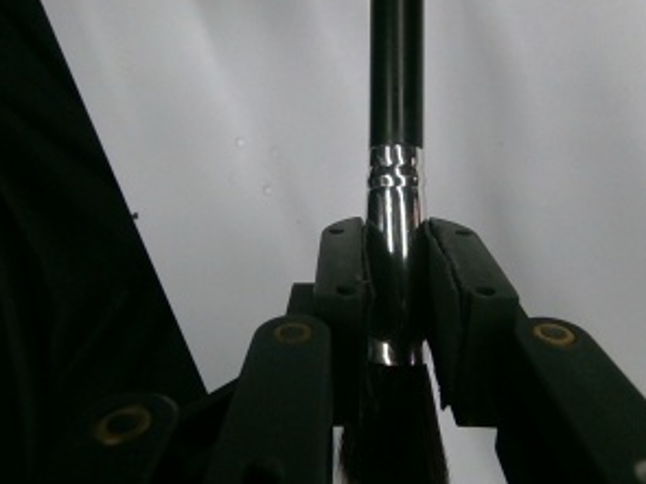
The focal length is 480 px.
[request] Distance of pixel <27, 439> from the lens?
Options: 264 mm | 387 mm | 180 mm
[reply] 264 mm
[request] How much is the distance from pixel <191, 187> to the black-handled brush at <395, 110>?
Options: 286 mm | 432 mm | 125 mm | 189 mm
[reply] 125 mm
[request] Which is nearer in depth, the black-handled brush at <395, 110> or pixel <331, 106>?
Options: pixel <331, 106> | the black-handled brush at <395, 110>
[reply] the black-handled brush at <395, 110>
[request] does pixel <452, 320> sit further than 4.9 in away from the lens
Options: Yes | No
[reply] No
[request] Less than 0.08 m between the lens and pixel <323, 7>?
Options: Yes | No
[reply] No
